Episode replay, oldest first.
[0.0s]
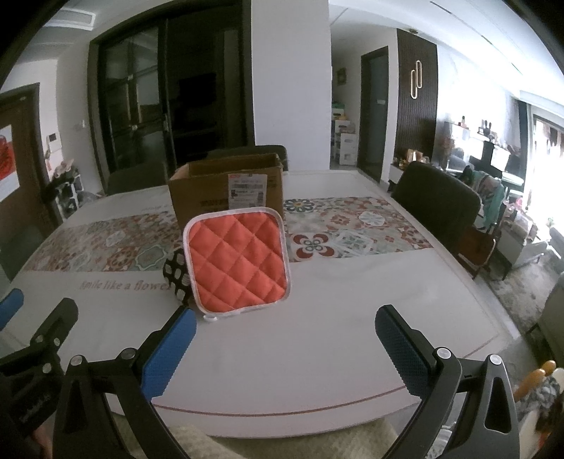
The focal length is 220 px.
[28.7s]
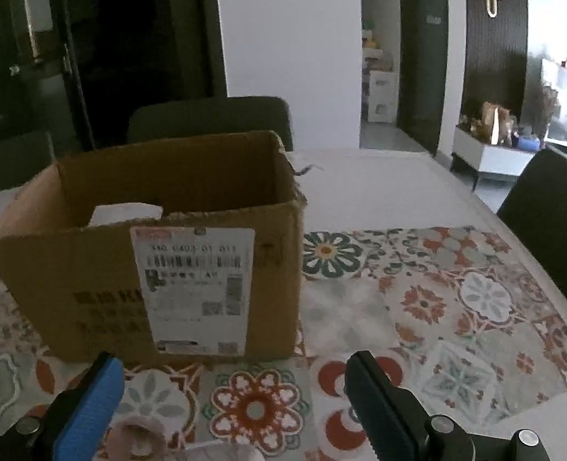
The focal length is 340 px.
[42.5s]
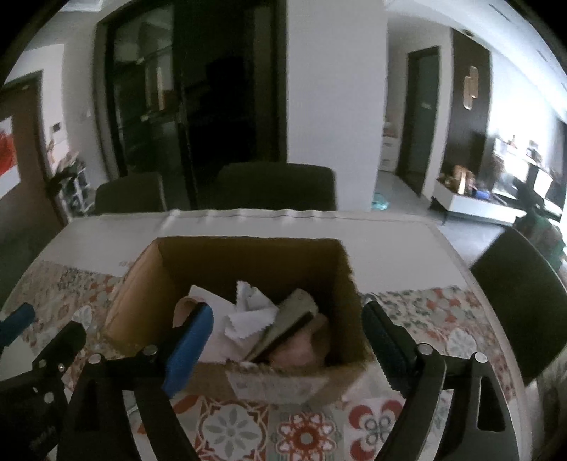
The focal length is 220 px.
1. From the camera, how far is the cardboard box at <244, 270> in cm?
The z-distance from the camera to the cardboard box at <244, 270> is 26.6 cm.
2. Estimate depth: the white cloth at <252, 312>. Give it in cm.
The distance between the lens and the white cloth at <252, 312> is 22.7 cm.
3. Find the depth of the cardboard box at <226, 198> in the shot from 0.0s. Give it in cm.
In camera coordinates, the cardboard box at <226, 198> in the shot from 0.0s has a depth of 41.6 cm.
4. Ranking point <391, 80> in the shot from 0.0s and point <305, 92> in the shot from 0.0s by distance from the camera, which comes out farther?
Of point <391, 80> in the shot from 0.0s and point <305, 92> in the shot from 0.0s, the one with the larger depth is point <391, 80> in the shot from 0.0s.
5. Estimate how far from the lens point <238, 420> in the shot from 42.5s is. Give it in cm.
Point <238, 420> in the shot from 42.5s sits 20.1 cm from the camera.
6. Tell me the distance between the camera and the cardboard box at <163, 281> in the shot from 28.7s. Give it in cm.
The cardboard box at <163, 281> in the shot from 28.7s lies at roughly 20.9 cm from the camera.
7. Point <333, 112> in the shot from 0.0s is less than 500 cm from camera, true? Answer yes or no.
yes
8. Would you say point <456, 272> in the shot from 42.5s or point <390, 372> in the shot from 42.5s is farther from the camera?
Out of point <456, 272> in the shot from 42.5s and point <390, 372> in the shot from 42.5s, the one further from the camera is point <456, 272> in the shot from 42.5s.
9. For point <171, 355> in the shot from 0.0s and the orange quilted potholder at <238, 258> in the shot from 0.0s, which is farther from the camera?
Depth comparison of point <171, 355> in the shot from 0.0s and the orange quilted potholder at <238, 258> in the shot from 0.0s: the farther is the orange quilted potholder at <238, 258> in the shot from 0.0s.
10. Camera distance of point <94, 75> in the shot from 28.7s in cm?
Along the camera's viewing axis, point <94, 75> in the shot from 28.7s is 134.2 cm out.
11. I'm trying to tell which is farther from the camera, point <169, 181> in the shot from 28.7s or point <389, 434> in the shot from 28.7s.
Of point <169, 181> in the shot from 28.7s and point <389, 434> in the shot from 28.7s, the one farther from the camera is point <169, 181> in the shot from 28.7s.
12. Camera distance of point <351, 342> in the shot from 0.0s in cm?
Point <351, 342> in the shot from 0.0s sits 26.5 cm from the camera.
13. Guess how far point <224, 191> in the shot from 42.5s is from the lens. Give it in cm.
The range from the camera to point <224, 191> in the shot from 42.5s is 63.2 cm.
